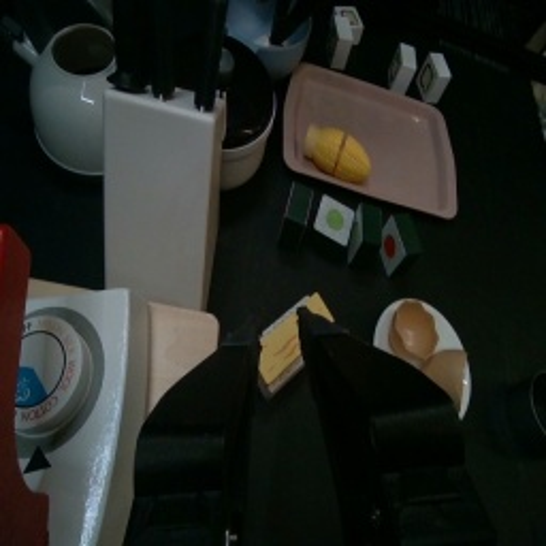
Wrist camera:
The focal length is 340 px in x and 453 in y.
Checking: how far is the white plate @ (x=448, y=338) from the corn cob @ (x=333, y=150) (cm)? 18.2
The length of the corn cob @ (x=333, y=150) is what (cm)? 7.2
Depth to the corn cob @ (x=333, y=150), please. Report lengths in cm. 34.8
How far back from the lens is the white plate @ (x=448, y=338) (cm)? 32.6
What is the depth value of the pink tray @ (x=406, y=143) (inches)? 16.7
